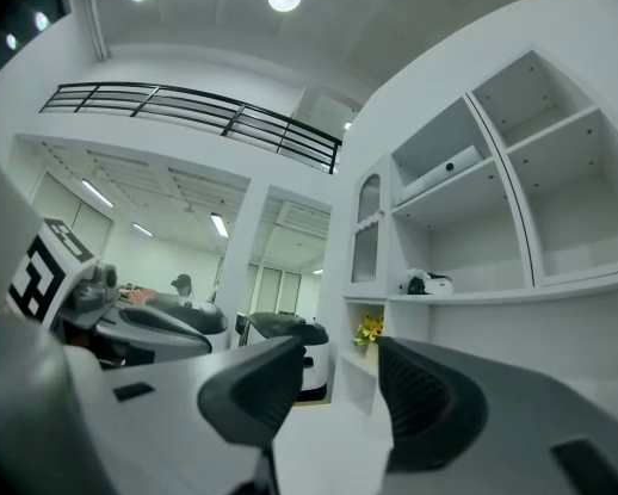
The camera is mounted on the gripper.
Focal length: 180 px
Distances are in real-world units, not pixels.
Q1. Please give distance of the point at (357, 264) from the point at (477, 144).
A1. 0.720 m

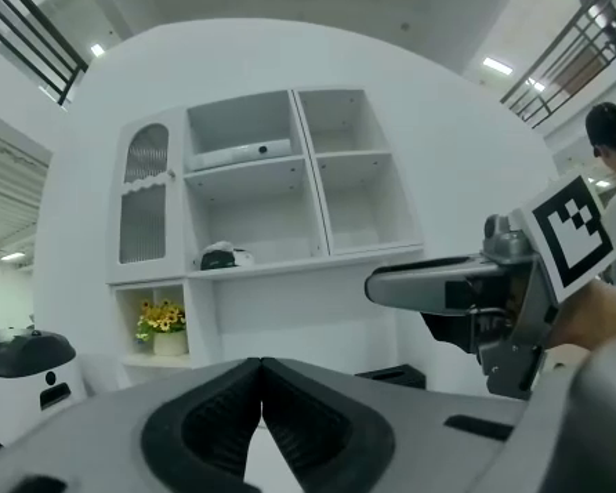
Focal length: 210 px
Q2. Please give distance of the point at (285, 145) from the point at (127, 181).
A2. 0.554 m

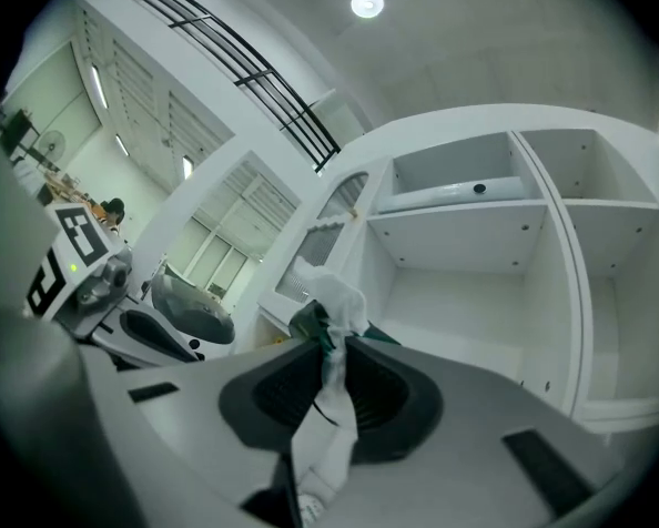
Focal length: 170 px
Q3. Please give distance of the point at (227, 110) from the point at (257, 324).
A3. 1.992 m

